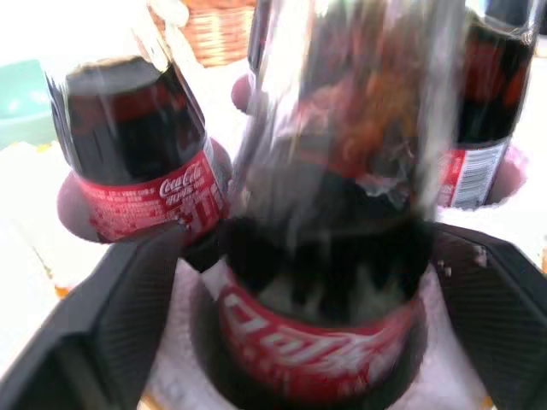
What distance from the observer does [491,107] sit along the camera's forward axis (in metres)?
0.107

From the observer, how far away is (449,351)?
0.080 metres

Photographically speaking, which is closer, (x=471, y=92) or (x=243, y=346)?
(x=243, y=346)

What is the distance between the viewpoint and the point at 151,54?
0.100 m

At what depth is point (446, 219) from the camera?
0.112m

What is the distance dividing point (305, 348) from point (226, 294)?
0.074 ft

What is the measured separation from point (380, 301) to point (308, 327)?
1.7 centimetres

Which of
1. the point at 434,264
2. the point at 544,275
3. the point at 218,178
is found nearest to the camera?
the point at 544,275

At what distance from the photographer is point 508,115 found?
4.33 inches

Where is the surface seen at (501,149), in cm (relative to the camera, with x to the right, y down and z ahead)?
(8.0, -2.0, 11.6)

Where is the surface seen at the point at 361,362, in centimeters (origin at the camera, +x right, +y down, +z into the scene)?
(1.9, 3.3, 7.2)

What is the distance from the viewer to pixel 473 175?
0.120 m

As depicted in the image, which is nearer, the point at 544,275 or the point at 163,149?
the point at 544,275

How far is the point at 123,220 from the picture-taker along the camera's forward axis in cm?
10.9

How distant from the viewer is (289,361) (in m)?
0.070

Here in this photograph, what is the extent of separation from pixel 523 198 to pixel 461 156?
28 millimetres

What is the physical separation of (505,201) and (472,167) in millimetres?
17

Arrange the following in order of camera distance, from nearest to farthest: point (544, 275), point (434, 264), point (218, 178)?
point (544, 275) < point (434, 264) < point (218, 178)

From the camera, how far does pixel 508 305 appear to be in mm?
63

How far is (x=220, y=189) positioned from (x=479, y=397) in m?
0.097

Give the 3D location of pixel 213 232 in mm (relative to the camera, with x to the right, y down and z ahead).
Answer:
(-22, 10, 128)

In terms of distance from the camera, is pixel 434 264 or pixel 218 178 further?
pixel 218 178

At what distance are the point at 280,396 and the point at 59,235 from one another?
0.269 ft
